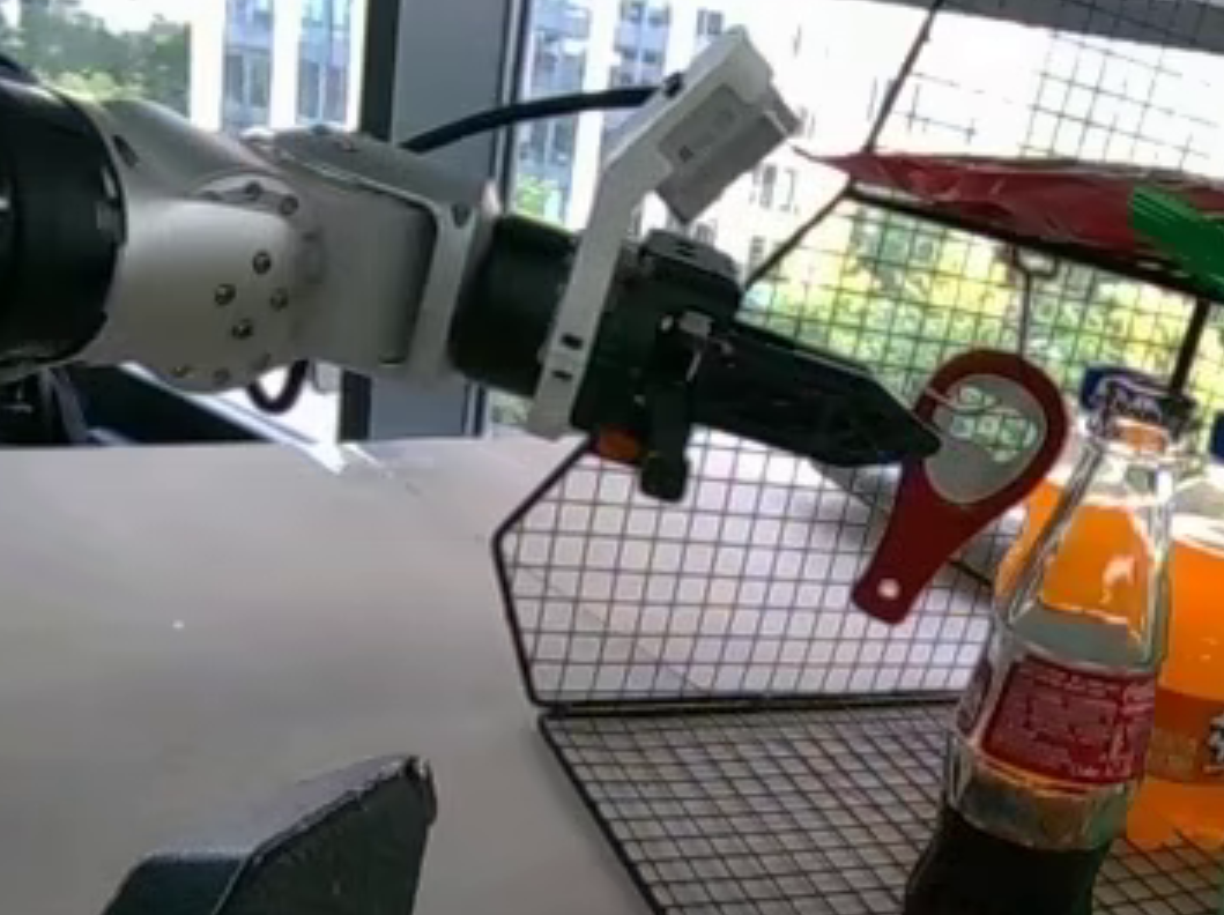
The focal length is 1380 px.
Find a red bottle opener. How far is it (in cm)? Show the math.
Pixel: (996, 414)
Opposite edges: (890, 622), (1022, 358)
Size in the image = √((1022 − 890)² + (622 − 358)²) = 295 px
Physical size ≈ 9.0 cm
Distance from the camera = focal length × physical size / size in the image = 1380 × 9.0 / 295 = 42.1 cm
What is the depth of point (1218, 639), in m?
0.450
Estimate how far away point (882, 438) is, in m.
0.402
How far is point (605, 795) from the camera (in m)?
0.445
